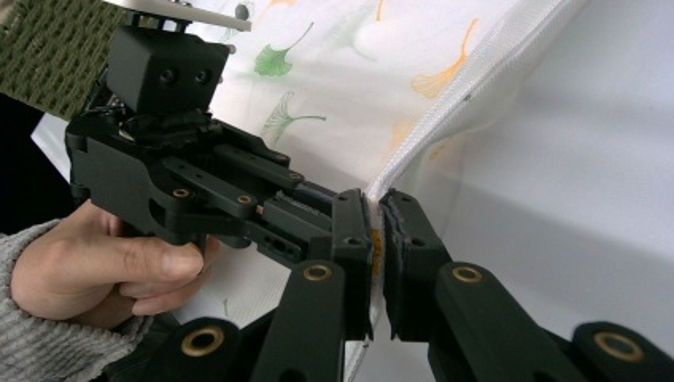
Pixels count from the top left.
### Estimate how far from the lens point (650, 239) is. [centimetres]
12.0 cm

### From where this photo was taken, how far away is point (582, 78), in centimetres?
15.1 cm

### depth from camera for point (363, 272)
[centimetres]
7.5 cm

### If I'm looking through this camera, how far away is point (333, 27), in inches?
10.2 in

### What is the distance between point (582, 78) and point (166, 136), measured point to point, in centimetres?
20.0 cm

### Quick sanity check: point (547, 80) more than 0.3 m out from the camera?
no

